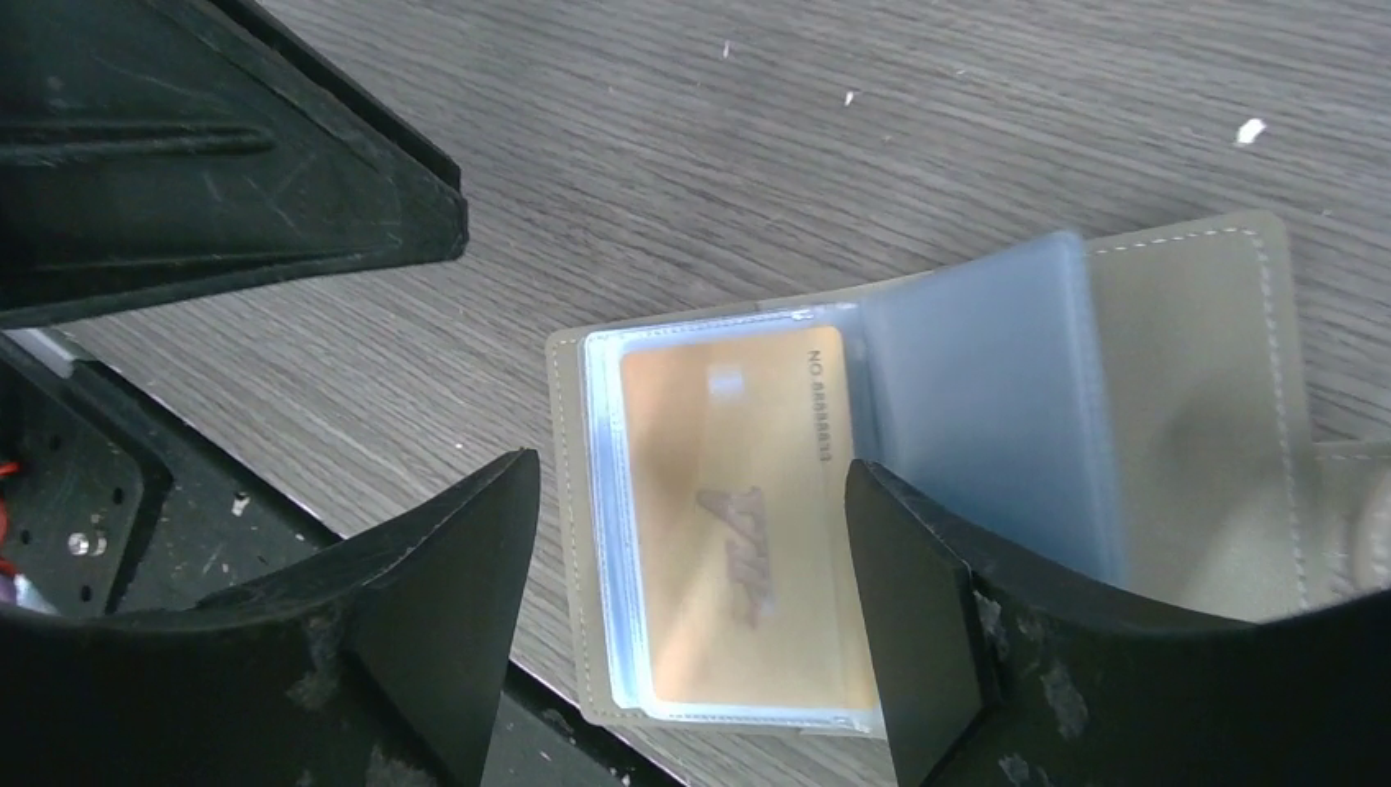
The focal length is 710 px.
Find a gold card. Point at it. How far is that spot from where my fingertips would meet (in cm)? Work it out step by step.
Where the fingertips would meet: at (684, 476), depth ≈ 14.9 cm
Gold card: at (740, 443), depth ≈ 15.5 cm
Ahead = object depth - fingertip depth = 15.5 - 14.9 = 0.6 cm
Right of the fingertips ≈ 1.2 cm
Down from the fingertips ≈ -0.6 cm
Distance = √(ahead² + right² + down²) = √(0.6² + 1.2² + (-0.6)²) = 1.5 cm
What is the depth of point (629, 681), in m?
0.17
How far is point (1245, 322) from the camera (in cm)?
13.8
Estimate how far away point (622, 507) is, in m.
0.17
